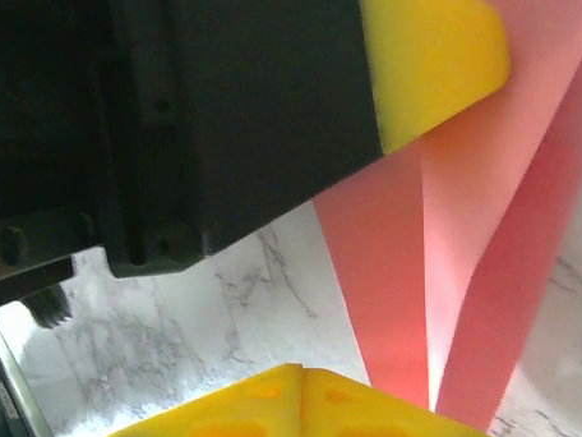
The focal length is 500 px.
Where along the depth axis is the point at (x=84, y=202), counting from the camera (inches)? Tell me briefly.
Roughly 3.8 in from the viewpoint.
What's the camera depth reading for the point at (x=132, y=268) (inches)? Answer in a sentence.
I'd say 3.7 in.
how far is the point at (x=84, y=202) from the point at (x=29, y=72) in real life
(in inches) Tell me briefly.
Best guess: 1.1 in.
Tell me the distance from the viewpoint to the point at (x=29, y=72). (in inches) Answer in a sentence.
I'd estimate 3.0 in.
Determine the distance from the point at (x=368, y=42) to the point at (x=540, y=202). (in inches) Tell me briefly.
Looks like 2.1 in.
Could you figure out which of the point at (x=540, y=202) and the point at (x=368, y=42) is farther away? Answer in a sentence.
The farther one is the point at (x=540, y=202).
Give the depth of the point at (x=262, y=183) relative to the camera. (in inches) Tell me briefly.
Roughly 3.3 in from the viewpoint.
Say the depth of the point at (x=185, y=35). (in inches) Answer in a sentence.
It's 3.2 in away.
